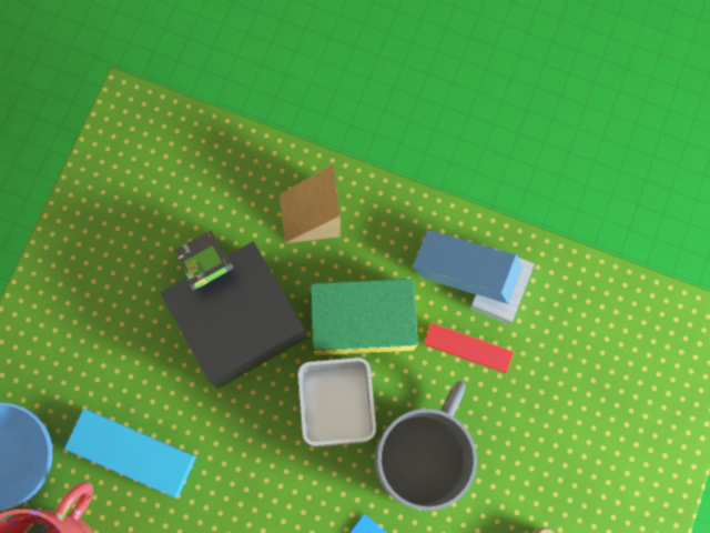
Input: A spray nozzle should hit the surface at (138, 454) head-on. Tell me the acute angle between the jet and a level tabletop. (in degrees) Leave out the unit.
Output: 90
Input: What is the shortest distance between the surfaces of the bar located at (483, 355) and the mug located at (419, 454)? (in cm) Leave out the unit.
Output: 3.6
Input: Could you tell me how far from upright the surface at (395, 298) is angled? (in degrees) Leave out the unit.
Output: 90
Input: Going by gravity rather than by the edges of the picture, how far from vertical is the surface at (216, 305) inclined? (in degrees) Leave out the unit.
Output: 90
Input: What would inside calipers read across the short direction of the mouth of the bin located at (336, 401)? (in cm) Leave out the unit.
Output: 6.1
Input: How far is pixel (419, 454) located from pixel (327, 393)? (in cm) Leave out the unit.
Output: 10.8
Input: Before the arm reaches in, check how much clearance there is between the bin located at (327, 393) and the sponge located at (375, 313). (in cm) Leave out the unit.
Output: 1.2
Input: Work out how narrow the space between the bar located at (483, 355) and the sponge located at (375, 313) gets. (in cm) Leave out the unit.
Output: 0.9
